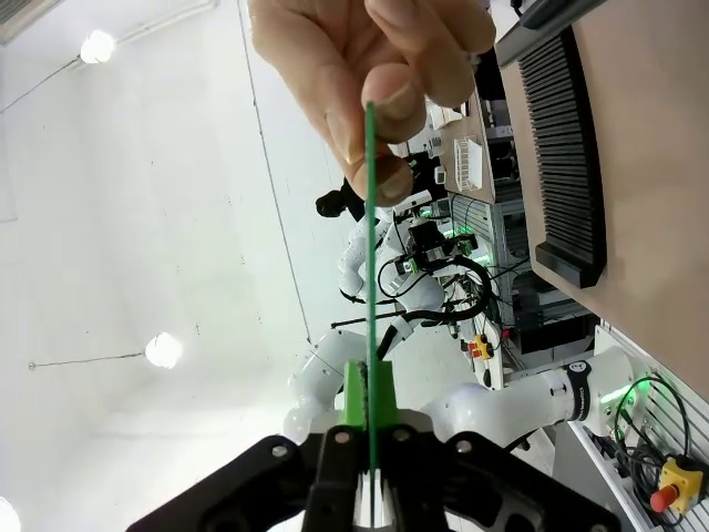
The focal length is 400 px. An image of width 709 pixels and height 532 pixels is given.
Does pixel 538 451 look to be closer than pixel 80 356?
Yes

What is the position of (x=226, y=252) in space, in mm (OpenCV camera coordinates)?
(-1740, -303, 5134)

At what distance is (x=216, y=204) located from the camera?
4930 millimetres

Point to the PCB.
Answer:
(371, 278)

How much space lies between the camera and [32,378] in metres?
3.519

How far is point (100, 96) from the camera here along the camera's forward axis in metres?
4.275

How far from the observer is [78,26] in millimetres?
3327

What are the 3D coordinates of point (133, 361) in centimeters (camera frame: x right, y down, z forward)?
(-340.8, 133.0, 532.8)

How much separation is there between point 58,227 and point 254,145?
2.886 m

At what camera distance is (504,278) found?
1760 millimetres

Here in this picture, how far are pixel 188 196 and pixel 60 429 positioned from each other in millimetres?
3544

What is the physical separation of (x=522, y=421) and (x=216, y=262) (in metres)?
5.009

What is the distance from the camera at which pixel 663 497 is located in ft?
1.383

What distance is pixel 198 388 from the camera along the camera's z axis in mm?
5257

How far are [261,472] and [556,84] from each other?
0.606m

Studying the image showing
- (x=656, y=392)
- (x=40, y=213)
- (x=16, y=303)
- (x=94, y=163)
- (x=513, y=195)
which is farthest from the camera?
(x=94, y=163)

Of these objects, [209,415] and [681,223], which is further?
[209,415]

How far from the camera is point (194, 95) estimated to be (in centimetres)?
448.6
